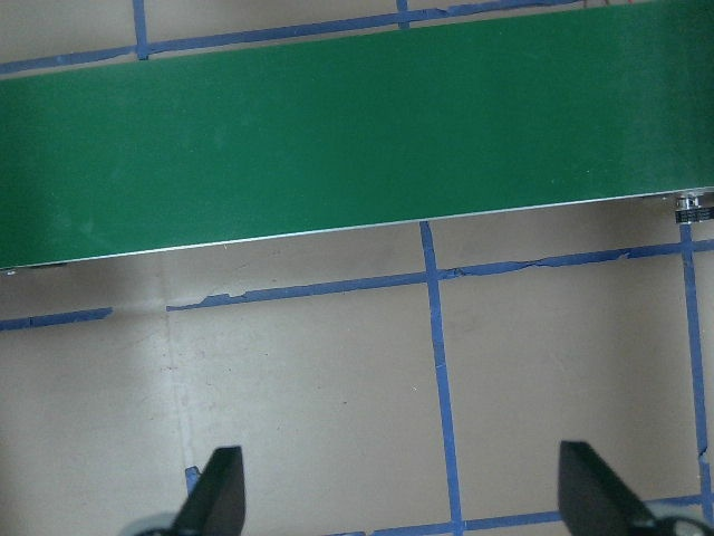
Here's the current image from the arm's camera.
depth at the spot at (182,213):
41 centimeters
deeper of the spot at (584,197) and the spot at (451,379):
the spot at (451,379)
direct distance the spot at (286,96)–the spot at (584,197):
25 centimeters
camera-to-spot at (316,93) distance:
41 centimeters
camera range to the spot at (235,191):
41 centimeters
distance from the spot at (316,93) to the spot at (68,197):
22 centimeters
